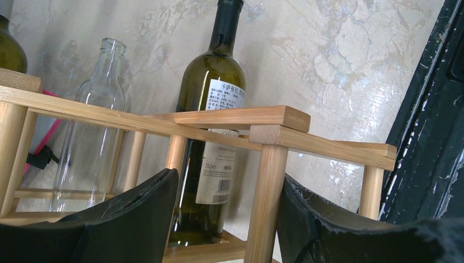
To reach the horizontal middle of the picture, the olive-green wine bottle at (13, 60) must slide right.
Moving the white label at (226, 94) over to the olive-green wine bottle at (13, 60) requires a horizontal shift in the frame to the left.
